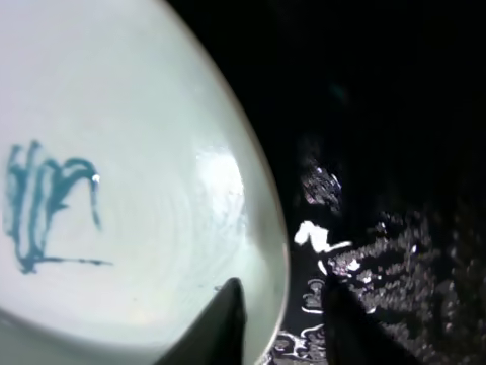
1. How much should the hand move in the plane normal to the approach direction to point right at the plate at (105, 203)? Round it.
Left 5 centimeters, up 2 centimeters
2. Is the wet tray at (461, 152) on the left or right of the gripper as seen in the photo?
Right
3. I'm the arm. In my wrist camera, how far is the wet tray at (461, 152) above or below where I'm pointing? Round it.
Up 4 centimeters
4. What advance is still needed to bring the fingertips level with the plate at (105, 203)? Round it.
Around 2 centimeters
